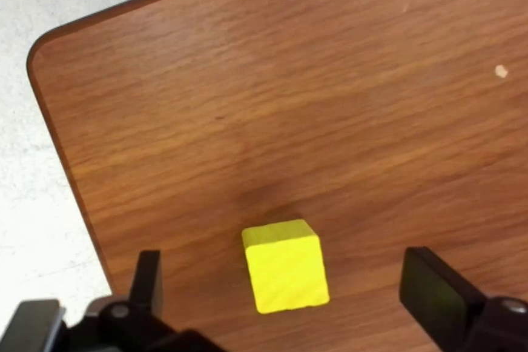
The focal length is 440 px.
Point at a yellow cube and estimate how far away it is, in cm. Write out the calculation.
Position in the image: (283, 248)
Endpoints: (249, 272), (322, 259)
Size in pixels = sqrt((322 - 249)^2 + (272 - 259)^2) = 74 px
Physical size ≈ 2.7 cm
Distance = focal length * physical size / size in pixels = 440 * 2.7 / 74 = 16.1 cm
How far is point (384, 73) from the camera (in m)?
0.186
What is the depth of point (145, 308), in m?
0.123
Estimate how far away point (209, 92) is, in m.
0.187
